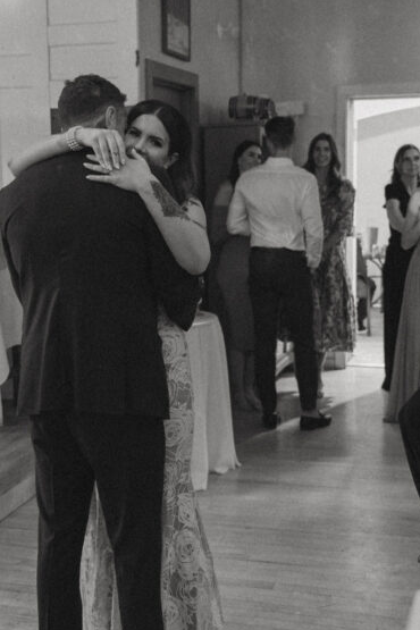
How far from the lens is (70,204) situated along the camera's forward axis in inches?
76.8

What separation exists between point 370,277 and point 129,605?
284 inches

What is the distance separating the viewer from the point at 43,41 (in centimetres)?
513

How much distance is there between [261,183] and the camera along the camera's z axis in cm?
485

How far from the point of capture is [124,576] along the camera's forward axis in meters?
2.10

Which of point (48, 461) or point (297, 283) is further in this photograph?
point (297, 283)

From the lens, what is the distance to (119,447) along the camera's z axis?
6.68ft

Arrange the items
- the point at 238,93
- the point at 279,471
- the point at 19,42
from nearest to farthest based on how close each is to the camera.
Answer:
the point at 279,471, the point at 19,42, the point at 238,93

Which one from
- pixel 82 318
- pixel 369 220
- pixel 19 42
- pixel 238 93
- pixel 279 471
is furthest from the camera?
pixel 369 220

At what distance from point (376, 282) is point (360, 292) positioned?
36.6 inches

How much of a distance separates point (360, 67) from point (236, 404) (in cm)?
287

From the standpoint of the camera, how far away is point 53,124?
206 inches

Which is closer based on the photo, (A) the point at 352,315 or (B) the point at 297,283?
(B) the point at 297,283

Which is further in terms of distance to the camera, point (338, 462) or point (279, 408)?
point (279, 408)

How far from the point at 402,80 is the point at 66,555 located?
5.33 meters

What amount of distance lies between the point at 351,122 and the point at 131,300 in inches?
207

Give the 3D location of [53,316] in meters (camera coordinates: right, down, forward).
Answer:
(-0.35, 0.00, 1.99)

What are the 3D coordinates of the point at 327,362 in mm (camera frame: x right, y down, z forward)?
(874, 352, 6719)

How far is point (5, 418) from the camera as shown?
4.69m

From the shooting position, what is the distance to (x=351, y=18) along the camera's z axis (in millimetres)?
6686

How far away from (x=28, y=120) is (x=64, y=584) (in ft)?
11.9

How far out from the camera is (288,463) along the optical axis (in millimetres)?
4388

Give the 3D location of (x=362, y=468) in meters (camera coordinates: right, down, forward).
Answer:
(0.73, 0.73, 4.32)
